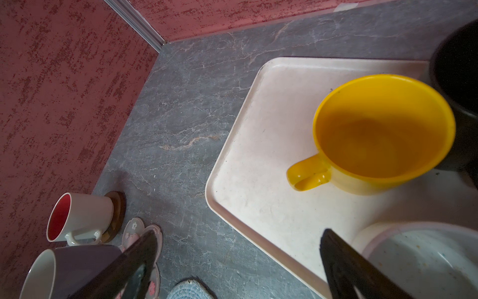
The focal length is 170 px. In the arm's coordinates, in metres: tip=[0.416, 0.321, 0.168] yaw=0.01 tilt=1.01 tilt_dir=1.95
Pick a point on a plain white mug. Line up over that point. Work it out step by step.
Plain white mug: at (82, 213)
Spot straight below the gripper: (292, 234)
Gap right in the picture ≈ -0.384 m
Gap up in the picture ≈ 0.033 m
Picture right, in the arm's axes = (cos(yaw), sin(yaw)) = (cos(0.01), sin(0.01)) = (1.000, 0.010)
Picture up, in the arm's axes = (-sin(yaw), cos(yaw)) = (-0.010, 1.000)
Move = gap right × picture right + gap up × picture up = -0.384 × (1.000, 0.010) + 0.033 × (-0.010, 1.000) = (-0.384, 0.029) m
New position = tip + move = (0.416, 0.321) + (-0.384, 0.029) = (0.032, 0.350) m
Length of the move = √((-0.384)² + 0.029²) = 0.385 m
Already lined up (within 0.02 m)? 0.385 ≥ 0.02, so no
